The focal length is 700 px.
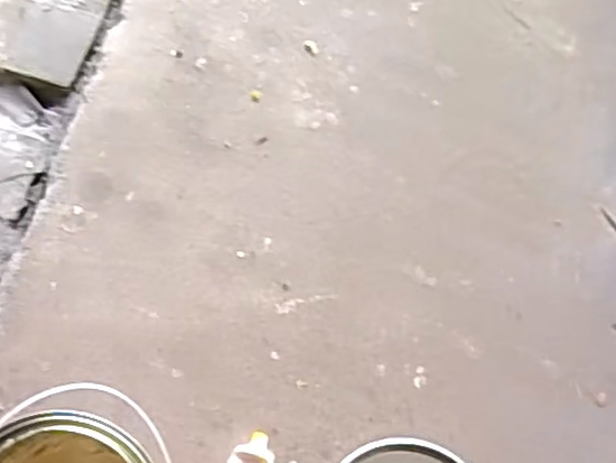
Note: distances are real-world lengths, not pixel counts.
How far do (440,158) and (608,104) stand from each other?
20.9 centimetres

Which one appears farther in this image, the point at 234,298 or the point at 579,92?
the point at 579,92

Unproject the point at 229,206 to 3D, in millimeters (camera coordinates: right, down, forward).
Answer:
(-84, -24, 726)

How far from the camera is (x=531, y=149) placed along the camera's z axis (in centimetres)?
81.8

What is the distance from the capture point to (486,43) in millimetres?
870

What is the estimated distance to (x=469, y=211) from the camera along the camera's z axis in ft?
2.539

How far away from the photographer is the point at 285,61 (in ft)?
2.687

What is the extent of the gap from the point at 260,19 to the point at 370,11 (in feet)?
0.421

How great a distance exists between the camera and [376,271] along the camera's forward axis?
28.54 inches

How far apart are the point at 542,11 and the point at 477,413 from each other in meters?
0.492

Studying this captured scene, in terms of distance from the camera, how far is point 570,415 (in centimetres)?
69.5

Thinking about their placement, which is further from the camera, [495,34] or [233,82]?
[495,34]

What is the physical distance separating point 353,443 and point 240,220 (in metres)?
0.248

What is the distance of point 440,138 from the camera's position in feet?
2.647

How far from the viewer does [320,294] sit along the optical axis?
0.702 m

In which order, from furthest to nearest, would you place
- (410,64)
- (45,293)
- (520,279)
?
(410,64)
(520,279)
(45,293)

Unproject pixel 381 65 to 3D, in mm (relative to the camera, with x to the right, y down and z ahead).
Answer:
(76, -182, 839)

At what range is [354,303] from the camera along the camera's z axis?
0.705 m

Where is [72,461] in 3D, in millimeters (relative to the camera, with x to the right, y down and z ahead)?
(-206, 200, 570)

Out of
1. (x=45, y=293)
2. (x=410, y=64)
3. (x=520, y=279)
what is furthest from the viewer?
(x=410, y=64)

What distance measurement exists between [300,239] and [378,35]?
0.909 feet

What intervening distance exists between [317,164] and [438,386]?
0.862ft

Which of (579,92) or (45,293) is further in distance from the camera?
(579,92)
